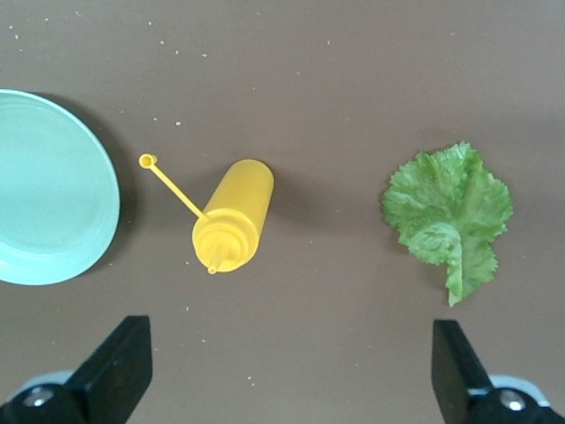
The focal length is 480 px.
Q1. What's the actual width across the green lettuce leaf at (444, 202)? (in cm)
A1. The green lettuce leaf at (444, 202) is approximately 11 cm in width.

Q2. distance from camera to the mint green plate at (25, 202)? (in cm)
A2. The estimated depth of the mint green plate at (25, 202) from the camera is 49 cm.

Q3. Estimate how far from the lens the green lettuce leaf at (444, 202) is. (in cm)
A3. The camera is separated from the green lettuce leaf at (444, 202) by 47 cm.

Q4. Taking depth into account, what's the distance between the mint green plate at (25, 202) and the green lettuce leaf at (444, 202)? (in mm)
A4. Measured in 3D, the distance from the mint green plate at (25, 202) to the green lettuce leaf at (444, 202) is 423 mm.

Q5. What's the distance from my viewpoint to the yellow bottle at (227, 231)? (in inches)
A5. The yellow bottle at (227, 231) has a depth from the camera of 13 in.

